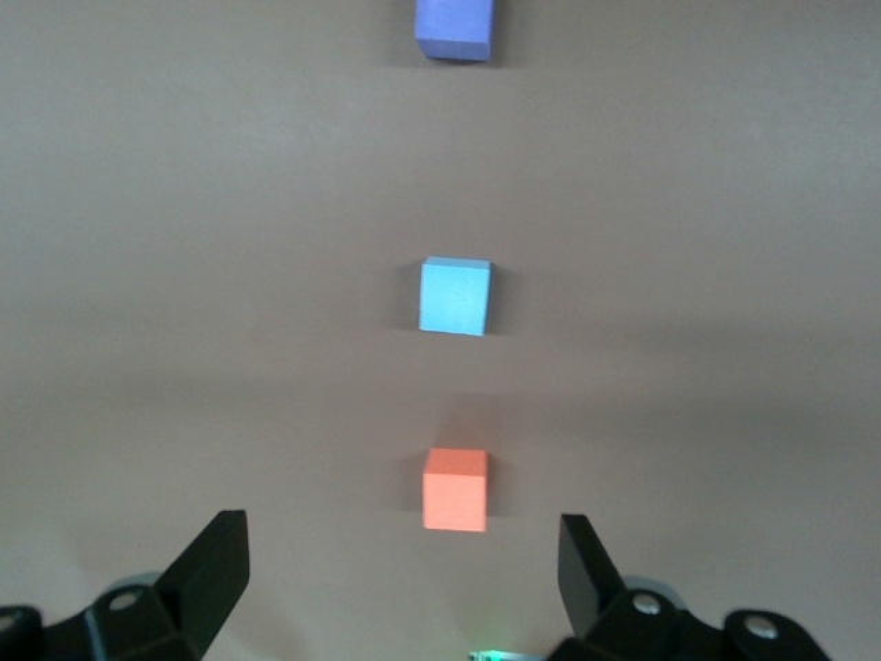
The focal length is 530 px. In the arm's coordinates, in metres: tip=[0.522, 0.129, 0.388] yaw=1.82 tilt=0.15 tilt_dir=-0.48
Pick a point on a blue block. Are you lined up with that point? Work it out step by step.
Blue block: pixel (454, 292)
Where the gripper would land: (465, 315)
Error right in the image ≈ -0.010 m
Error up in the image ≈ 0.022 m
Image right, in the arm's axes = (cos(yaw), sin(yaw)) = (cos(1.82), sin(1.82)) = (-0.247, 0.969)
Image up, in the arm's axes = (-sin(yaw), cos(yaw)) = (-0.969, -0.247)
Move = error right · image right + error up · image up = -0.010 · (-0.247, 0.969) + 0.022 · (-0.969, -0.247) = (-0.019, -0.015) m
New position = tip + move = (0.522, 0.129) + (-0.019, -0.015) = (0.503, 0.114) m
Length of the move = √((-0.019)² + (-0.015)²) = 0.024 m
Lined up (within 0.02 m)? 0.024 ≥ 0.02, so no
